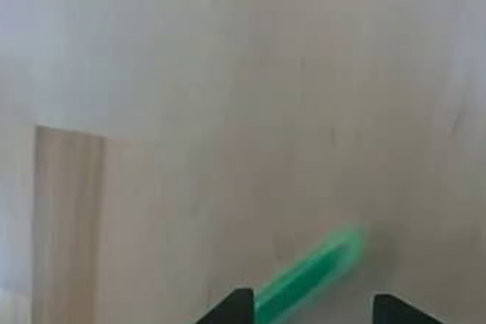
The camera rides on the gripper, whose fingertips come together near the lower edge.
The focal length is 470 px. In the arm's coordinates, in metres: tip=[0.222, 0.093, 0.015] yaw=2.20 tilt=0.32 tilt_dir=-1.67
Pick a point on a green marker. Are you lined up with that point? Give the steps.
Green marker: at (301, 279)
Spot straight below the gripper: (322, 307)
Error right in the picture ≈ -0.005 m
Error up in the picture ≈ 0.007 m
Picture right, in the arm's axes = (cos(yaw), sin(yaw)) = (cos(2.20), sin(2.20)) = (-0.589, 0.808)
Picture up, in the arm's axes = (-sin(yaw), cos(yaw)) = (-0.808, -0.589)
Move = error right × picture right + error up × picture up = -0.005 × (-0.589, 0.808) + 0.007 × (-0.808, -0.589) = (-0.003, -0.008) m
Goal = tip + move = (0.222, 0.093) + (-0.003, -0.008) = (0.219, 0.085) m
Distance to move = √((-0.003)² + (-0.008)²) = 0.009 m
Lined up (within 0.02 m)? 0.009 < 0.02, so yes
